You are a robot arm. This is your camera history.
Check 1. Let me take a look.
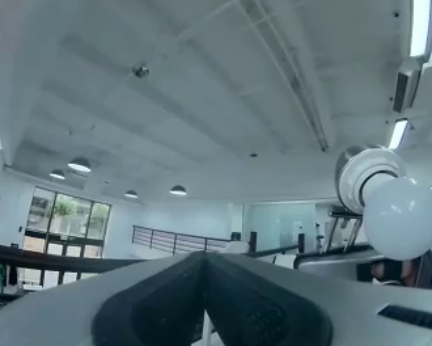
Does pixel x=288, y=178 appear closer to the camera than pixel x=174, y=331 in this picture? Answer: no
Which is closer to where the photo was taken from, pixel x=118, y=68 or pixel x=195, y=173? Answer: pixel x=118, y=68
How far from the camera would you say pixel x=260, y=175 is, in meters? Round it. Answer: 6.0m
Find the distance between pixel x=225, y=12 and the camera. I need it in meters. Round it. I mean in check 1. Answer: 2.0m
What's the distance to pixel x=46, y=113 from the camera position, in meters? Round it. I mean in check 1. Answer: 4.0m
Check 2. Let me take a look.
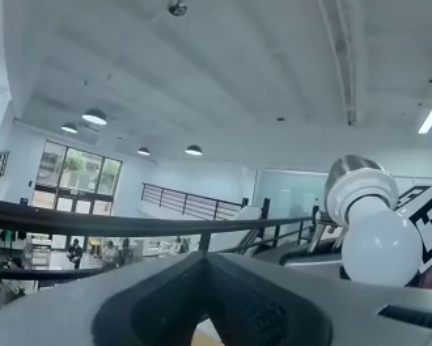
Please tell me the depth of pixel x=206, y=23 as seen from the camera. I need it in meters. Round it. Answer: 2.6m
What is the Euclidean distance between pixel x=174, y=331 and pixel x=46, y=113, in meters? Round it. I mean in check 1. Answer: 6.1m
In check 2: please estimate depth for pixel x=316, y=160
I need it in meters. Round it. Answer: 5.2m
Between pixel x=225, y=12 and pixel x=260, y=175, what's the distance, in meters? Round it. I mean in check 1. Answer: 4.7m
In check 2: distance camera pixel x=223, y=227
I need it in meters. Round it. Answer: 1.4m
